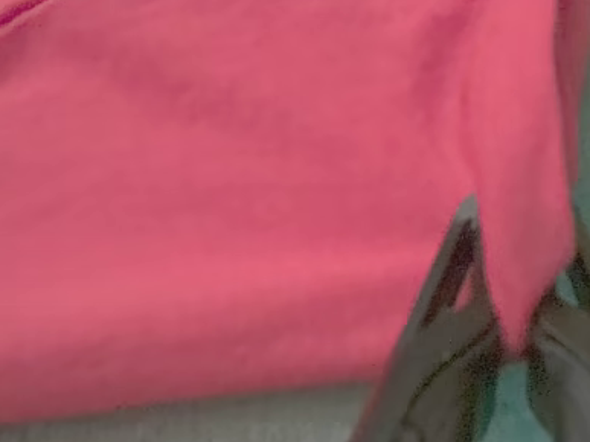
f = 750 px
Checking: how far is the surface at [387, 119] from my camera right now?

11.9 cm.

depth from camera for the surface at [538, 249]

8.6 cm.

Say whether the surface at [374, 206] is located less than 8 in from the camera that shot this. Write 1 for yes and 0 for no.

1

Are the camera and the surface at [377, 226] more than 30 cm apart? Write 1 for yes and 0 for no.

0

